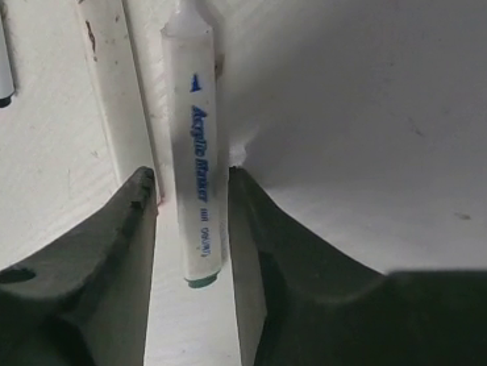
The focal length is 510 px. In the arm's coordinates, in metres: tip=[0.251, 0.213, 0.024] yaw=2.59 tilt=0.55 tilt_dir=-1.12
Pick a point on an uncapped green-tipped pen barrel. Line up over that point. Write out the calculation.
Uncapped green-tipped pen barrel: at (194, 127)
Going straight down, the gripper lands at: (193, 177)
Offset right in the image ≈ 0.000 m
Offset up in the image ≈ 0.017 m
Image right, in the arm's axes = (cos(yaw), sin(yaw)) = (cos(2.59), sin(2.59)) = (-0.852, 0.524)
Image up, in the arm's axes = (-sin(yaw), cos(yaw)) = (-0.524, -0.852)
Move = offset right * image right + offset up * image up = 0.000 * (-0.852, 0.524) + 0.017 * (-0.524, -0.852) = (-0.009, -0.014) m
New position = tip + move = (0.251, 0.213) + (-0.009, -0.014) = (0.242, 0.199) m
Distance to move = sqrt((-0.009)^2 + (-0.014)^2) = 0.017 m
Lined up already (within 0.02 m)? 0.017 < 0.02, so yes
